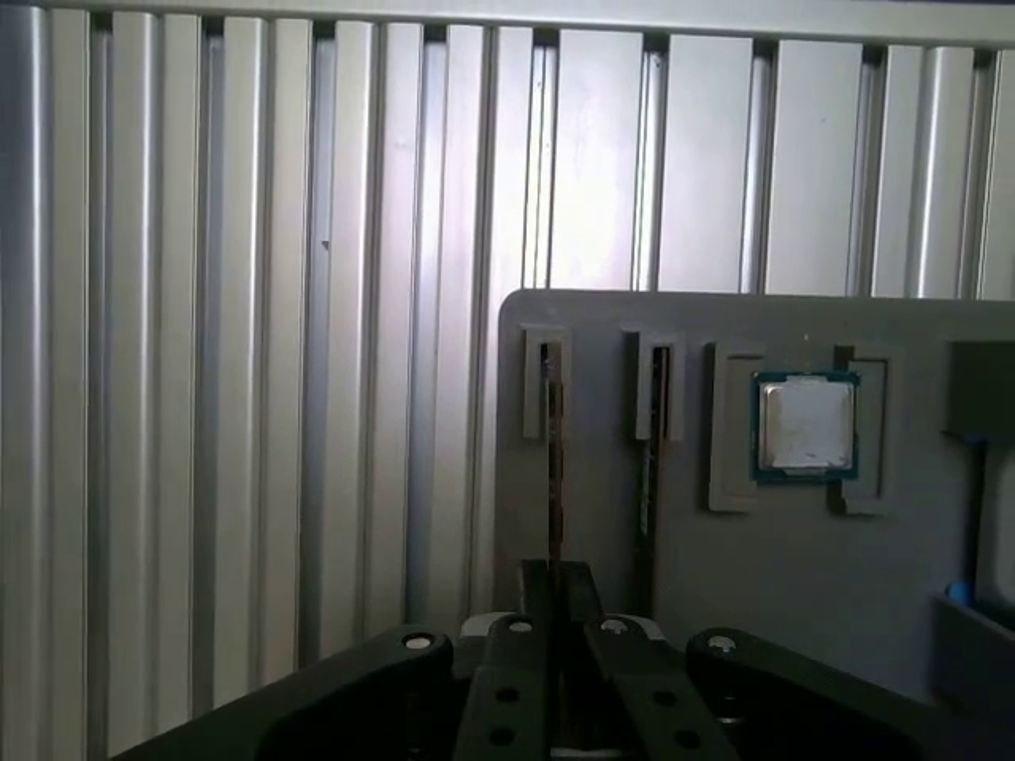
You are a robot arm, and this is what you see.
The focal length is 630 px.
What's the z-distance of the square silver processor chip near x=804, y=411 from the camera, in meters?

0.208 m

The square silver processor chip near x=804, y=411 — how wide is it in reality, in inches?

1.3 in

